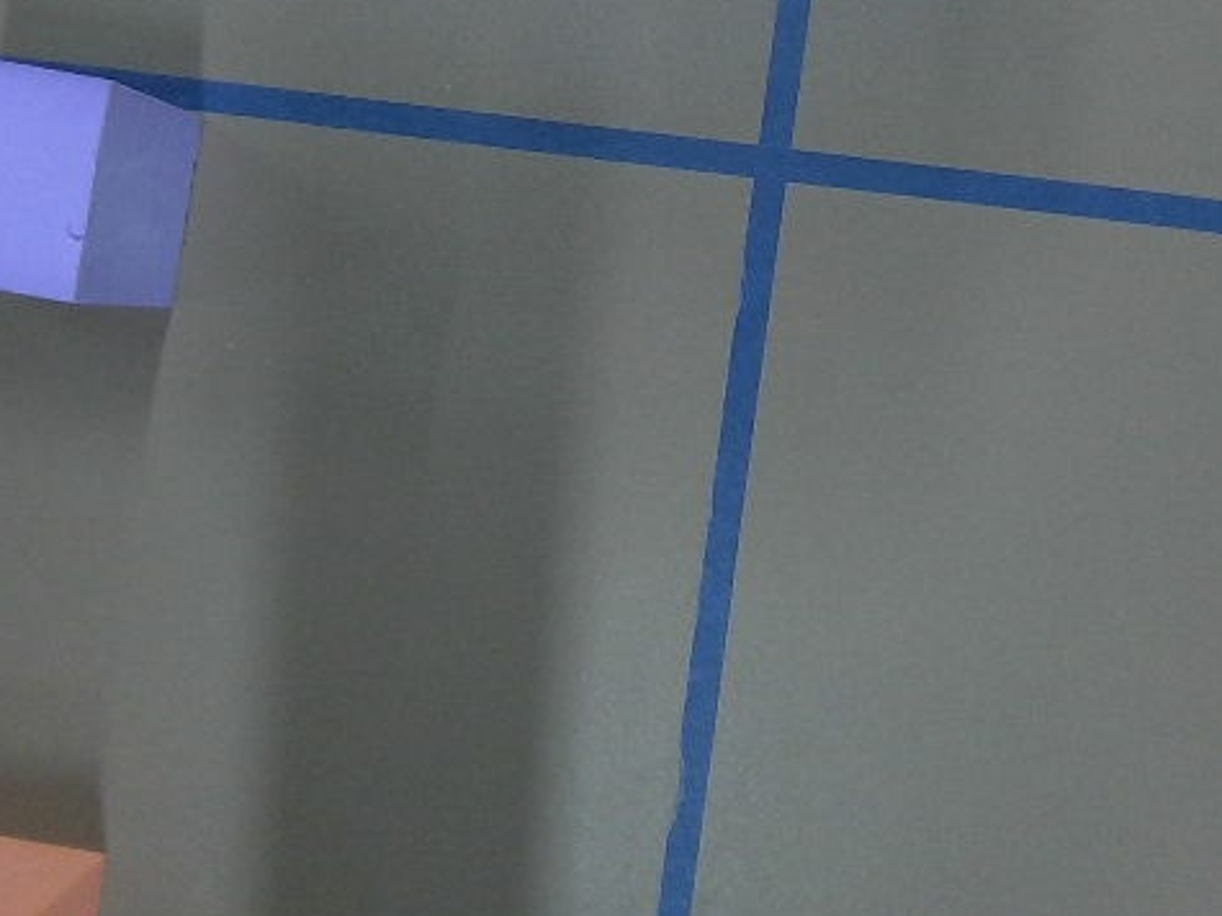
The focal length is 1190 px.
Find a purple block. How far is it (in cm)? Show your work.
Pixel: (21, 178)
Endpoints: (13, 289), (50, 71)
Apparent size = √((50 - 13)² + (289 - 71)²) = 221 px
Real size ≈ 5.9 cm
Depth = focal length · real size / apparent size = 1190 · 5.9 / 221 = 31.8 cm
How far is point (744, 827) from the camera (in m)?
0.366
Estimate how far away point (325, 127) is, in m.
0.373
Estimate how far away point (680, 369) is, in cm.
36.8
